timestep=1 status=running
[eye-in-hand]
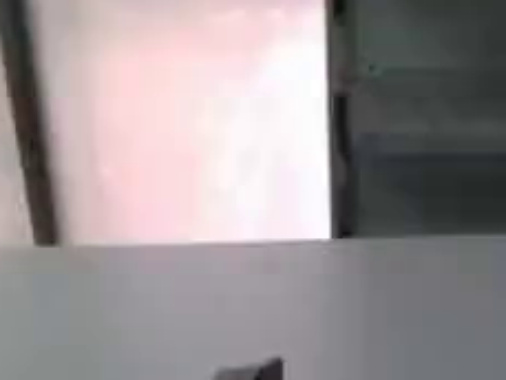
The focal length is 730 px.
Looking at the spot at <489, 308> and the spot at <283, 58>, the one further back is the spot at <283, 58>.
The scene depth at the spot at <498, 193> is 4.7 feet.
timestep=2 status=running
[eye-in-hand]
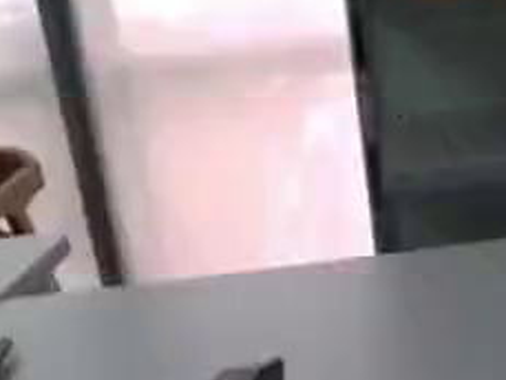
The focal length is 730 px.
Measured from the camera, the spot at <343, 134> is 5.7 feet away.
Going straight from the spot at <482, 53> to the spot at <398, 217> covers 1.3 feet.
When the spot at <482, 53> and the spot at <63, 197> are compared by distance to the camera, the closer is the spot at <482, 53>.
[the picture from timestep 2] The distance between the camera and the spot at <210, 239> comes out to 6.2 feet.
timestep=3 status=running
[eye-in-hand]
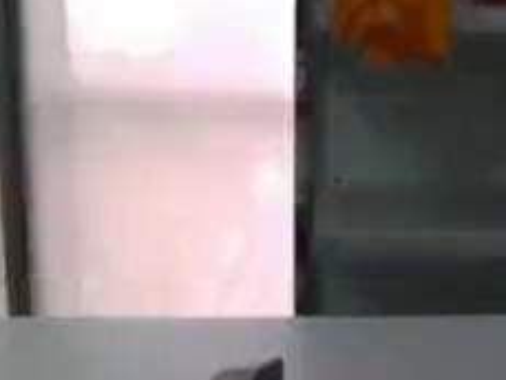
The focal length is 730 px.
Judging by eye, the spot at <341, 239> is 3.8 feet from the camera.
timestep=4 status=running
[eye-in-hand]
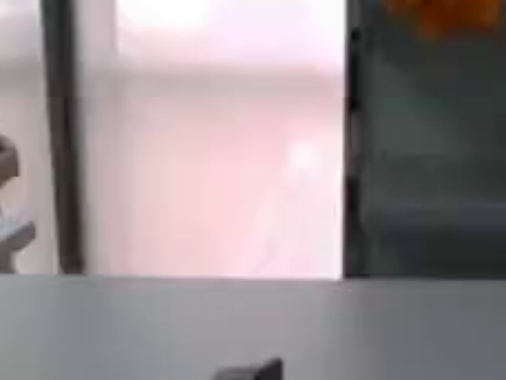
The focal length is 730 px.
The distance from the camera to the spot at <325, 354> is 1.6 feet.
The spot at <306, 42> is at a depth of 5.6 feet.
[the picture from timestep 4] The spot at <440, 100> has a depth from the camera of 4.9 feet.
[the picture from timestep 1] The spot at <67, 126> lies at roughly 5.8 feet from the camera.
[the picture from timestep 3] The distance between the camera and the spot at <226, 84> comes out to 5.7 feet.
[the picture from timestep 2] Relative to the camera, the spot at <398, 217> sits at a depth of 5.0 feet.
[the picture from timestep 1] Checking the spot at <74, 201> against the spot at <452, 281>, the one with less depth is the spot at <452, 281>.
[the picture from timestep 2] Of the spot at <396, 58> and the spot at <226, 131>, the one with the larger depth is the spot at <226, 131>.
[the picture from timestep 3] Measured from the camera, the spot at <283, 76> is 5.6 feet away.
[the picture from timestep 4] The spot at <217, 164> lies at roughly 5.9 feet from the camera.
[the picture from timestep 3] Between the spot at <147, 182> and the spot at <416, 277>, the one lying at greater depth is the spot at <147, 182>.
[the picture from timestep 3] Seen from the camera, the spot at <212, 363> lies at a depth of 1.8 feet.
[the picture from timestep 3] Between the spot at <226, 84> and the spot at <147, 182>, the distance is 1.0 feet.
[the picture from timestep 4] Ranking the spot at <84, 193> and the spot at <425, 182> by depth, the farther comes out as the spot at <84, 193>.
